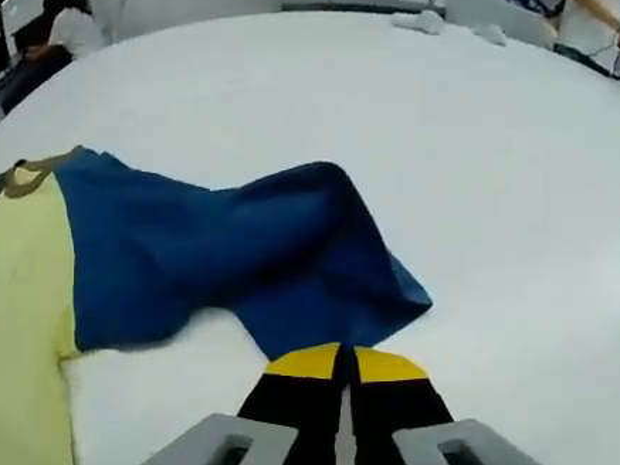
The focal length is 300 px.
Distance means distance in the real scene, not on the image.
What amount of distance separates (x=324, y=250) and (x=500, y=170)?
0.169 m

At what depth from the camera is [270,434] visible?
0.193 feet

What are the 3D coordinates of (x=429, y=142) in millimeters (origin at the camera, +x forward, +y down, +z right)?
(230, -75, 100)

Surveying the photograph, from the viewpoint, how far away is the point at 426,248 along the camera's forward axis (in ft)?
0.524

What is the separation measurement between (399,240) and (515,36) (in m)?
1.179

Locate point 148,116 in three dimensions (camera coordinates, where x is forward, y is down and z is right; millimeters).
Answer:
(277, -121, -181)

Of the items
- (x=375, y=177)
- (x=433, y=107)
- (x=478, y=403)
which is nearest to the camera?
(x=478, y=403)

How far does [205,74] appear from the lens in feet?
1.146

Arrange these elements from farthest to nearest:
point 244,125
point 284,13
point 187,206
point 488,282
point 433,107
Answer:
point 284,13, point 433,107, point 244,125, point 187,206, point 488,282

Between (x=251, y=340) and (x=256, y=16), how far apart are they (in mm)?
851

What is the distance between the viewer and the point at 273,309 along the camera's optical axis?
138 mm

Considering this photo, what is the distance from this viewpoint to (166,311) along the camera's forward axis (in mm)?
127

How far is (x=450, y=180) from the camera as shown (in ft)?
0.648

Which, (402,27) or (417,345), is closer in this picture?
(417,345)

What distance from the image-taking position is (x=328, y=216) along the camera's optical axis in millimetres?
140

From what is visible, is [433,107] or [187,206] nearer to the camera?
[187,206]

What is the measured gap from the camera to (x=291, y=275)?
0.485 ft

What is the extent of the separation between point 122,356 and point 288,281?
0.318 ft

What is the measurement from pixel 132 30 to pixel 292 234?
272.2cm

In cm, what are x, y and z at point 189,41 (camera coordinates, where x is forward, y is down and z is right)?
(50.8, -39.7, -27.0)

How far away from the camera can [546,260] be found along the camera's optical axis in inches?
5.81

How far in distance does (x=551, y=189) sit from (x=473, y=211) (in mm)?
97

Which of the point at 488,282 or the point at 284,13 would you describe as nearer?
the point at 488,282
